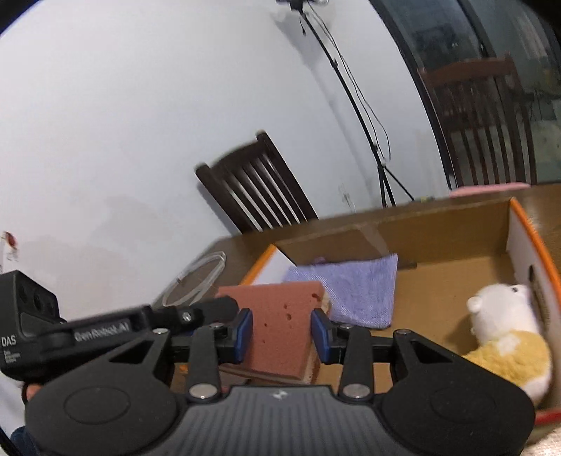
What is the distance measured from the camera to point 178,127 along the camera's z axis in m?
0.728

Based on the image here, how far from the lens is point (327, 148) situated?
56.31 inches

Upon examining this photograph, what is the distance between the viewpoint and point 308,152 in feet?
4.177

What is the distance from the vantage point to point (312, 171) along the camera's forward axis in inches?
50.75

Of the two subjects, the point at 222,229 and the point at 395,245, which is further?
the point at 222,229

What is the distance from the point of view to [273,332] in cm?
14.7

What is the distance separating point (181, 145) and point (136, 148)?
159 mm

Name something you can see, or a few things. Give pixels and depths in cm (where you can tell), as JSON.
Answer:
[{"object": "tan underside", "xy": [308, 373]}, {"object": "light stand", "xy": [354, 102], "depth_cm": 126.9}, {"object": "folded purple cloth", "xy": [354, 287], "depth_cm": 29.4}, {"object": "open cardboard box", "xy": [526, 239]}]

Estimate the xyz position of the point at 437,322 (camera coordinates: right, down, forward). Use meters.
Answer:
(0.152, 0.068, 0.216)

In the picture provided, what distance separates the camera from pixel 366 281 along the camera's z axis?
0.296 meters

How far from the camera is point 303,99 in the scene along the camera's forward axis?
1298mm

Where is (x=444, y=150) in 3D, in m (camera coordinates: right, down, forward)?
(1.073, -0.678, 1.371)

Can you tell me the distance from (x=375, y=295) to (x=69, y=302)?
65.0cm

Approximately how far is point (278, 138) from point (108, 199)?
0.799 meters

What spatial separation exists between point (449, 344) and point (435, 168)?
65.44 inches

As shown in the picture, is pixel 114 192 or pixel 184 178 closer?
pixel 114 192

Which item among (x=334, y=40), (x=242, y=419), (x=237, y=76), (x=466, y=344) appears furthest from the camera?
(x=334, y=40)

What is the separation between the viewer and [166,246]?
69.1 cm
